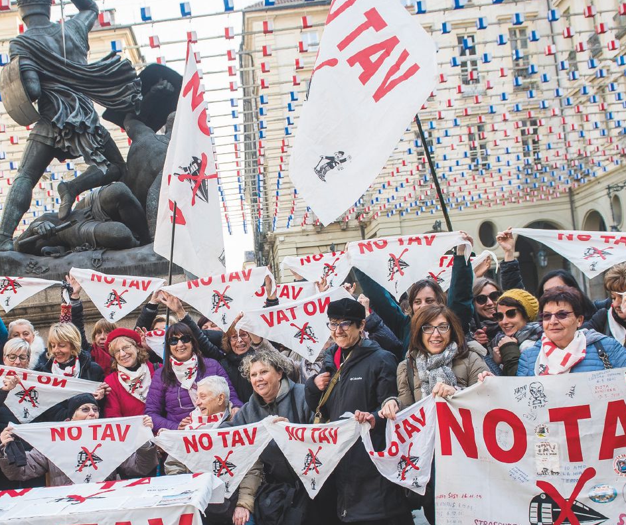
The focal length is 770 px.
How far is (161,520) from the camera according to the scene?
3.45 metres

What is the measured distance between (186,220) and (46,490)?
7.06 feet

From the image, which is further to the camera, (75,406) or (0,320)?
(0,320)

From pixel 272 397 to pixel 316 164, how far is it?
4.72 feet

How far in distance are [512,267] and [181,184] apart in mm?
2488

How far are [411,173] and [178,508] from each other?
70.7 ft

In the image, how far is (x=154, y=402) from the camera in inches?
198

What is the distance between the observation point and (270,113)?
112ft

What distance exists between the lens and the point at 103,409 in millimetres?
5065

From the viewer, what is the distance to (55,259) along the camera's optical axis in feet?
24.9

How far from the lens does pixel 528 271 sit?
40.6m

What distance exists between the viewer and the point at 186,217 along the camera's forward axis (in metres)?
5.51

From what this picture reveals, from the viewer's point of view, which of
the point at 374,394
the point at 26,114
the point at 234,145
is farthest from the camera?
the point at 234,145

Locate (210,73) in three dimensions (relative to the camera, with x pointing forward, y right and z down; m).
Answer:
(16.05, -2.12, -3.91)

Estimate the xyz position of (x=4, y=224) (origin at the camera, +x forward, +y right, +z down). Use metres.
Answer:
(7.85, -3.18, -0.40)

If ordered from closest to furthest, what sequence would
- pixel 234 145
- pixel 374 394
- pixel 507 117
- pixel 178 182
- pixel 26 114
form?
pixel 374 394
pixel 178 182
pixel 26 114
pixel 234 145
pixel 507 117

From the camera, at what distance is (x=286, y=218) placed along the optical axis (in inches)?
1477

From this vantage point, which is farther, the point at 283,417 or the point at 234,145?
the point at 234,145

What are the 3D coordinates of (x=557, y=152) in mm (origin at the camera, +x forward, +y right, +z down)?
(29988, 9270, -4141)

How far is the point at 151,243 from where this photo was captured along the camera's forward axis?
25.8 ft

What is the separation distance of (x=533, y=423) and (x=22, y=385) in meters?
3.19

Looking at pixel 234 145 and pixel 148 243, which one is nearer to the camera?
pixel 148 243

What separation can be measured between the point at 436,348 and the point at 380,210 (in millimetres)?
29528
